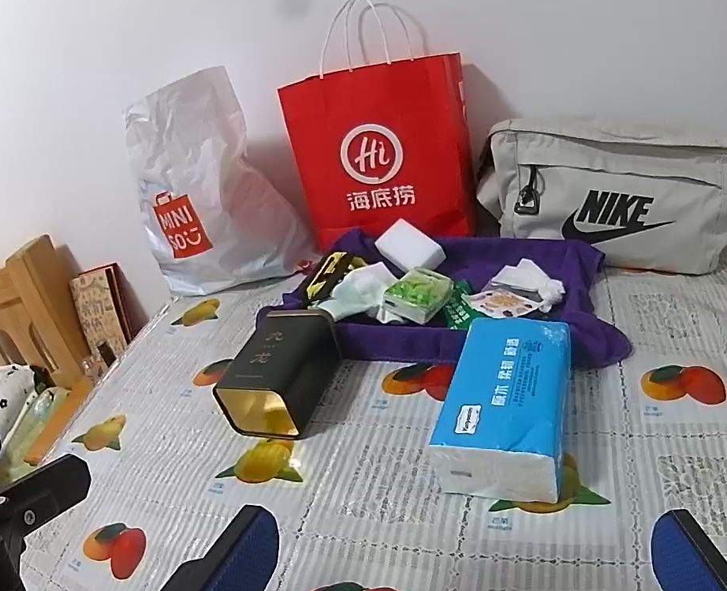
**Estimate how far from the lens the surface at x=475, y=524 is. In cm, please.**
30.8 centimeters

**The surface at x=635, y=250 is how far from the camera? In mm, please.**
534 millimeters

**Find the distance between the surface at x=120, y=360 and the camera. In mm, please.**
656 millimeters

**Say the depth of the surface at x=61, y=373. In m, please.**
1.094 meters

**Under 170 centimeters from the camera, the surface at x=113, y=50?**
yes

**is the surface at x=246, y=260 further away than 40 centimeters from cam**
yes

